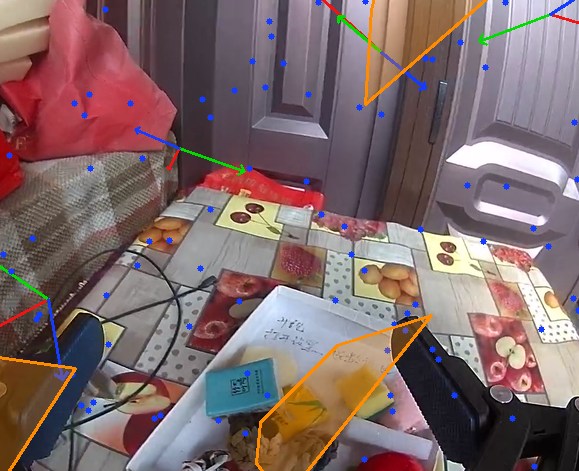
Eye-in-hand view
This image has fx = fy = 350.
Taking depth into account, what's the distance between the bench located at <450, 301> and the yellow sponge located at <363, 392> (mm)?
They're about 296mm apart.
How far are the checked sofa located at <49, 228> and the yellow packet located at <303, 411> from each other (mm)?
Around 452mm.
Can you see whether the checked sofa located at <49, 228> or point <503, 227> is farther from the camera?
The farther one is point <503, 227>.
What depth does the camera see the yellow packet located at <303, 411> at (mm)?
Roughly 319mm from the viewpoint.
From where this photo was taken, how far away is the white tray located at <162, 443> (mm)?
I'd estimate 275mm.
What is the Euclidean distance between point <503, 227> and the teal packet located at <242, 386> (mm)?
Around 948mm, point to point.
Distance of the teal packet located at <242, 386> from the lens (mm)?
Approximately 308mm.
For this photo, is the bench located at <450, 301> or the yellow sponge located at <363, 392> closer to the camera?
The nearer one is the yellow sponge.
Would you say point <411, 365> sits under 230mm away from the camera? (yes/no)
yes
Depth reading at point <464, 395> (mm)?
Estimated at 69mm.
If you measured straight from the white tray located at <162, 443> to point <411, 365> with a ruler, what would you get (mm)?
Somewhere around 289mm.
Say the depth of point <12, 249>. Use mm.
About 383mm from the camera.
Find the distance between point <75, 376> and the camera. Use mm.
I'd estimate 77mm.
